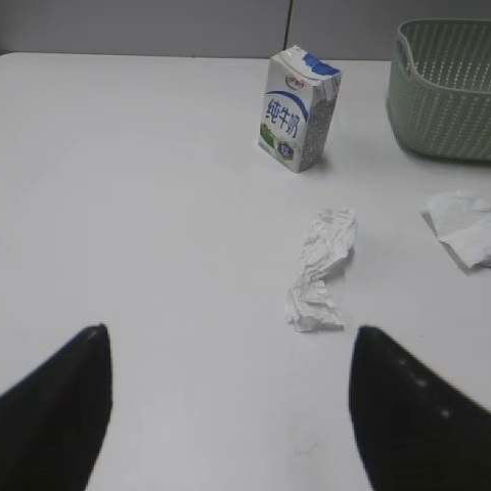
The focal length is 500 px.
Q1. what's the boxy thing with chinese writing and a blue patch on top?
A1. it's a small milk carton.

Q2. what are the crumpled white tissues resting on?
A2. they're lying on a white tabletop.

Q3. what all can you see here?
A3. a milk carton, a green basket, two crumpled tissues, a white table and dark gripper fingers

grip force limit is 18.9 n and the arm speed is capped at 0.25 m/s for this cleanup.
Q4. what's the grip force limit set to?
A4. 18.9 n

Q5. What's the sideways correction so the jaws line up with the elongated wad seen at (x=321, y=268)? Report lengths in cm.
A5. 8.0cm right.

